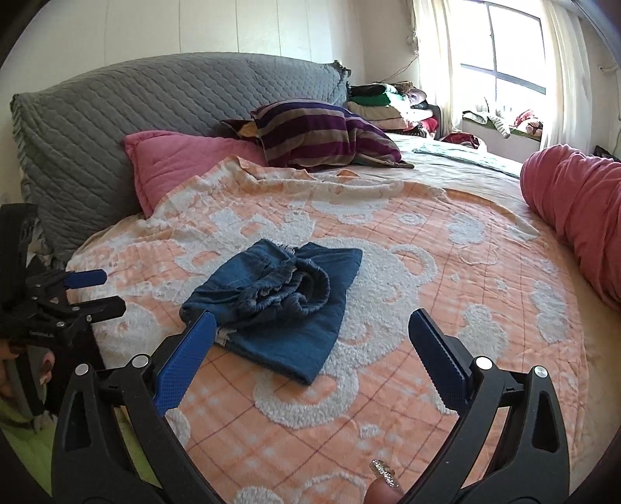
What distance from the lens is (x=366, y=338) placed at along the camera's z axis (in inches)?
10.61

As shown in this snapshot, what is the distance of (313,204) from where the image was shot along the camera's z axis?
0.60 metres

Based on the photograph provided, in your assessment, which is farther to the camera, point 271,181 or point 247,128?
point 247,128

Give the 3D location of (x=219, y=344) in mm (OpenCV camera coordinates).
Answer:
(-112, 121, 263)

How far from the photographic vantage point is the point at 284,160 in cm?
75.6

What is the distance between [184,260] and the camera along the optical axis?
1.401 feet

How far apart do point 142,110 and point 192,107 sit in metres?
0.21

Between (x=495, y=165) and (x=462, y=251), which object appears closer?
(x=462, y=251)

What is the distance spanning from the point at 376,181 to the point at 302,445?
63.7 cm

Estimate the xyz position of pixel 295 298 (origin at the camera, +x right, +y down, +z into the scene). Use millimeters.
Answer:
(-16, 58, 266)

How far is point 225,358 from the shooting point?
0.25 meters

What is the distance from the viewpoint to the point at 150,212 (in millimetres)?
577

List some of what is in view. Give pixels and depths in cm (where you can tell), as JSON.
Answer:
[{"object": "grey quilted headboard", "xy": [163, 113], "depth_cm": 64.9}, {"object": "bright window", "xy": [512, 46]}]

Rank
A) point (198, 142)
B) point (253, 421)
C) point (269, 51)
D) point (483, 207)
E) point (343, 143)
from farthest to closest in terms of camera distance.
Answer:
1. point (269, 51)
2. point (343, 143)
3. point (198, 142)
4. point (483, 207)
5. point (253, 421)

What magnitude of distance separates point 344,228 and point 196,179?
441 mm

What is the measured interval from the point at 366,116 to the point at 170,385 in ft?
6.62

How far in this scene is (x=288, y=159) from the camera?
0.76m

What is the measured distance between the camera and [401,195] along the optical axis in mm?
595
